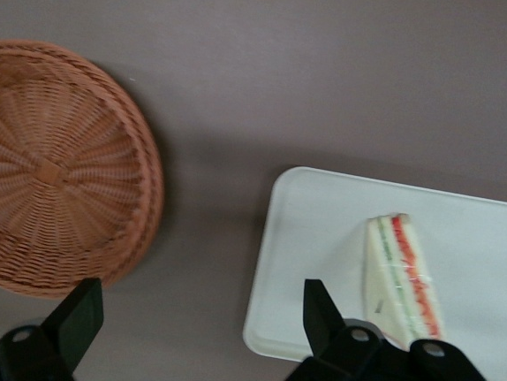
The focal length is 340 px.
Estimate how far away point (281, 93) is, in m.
0.393
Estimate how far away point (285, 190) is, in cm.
41.7
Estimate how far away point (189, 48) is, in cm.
38.7
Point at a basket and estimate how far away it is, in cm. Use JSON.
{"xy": [55, 186], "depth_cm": 41.8}
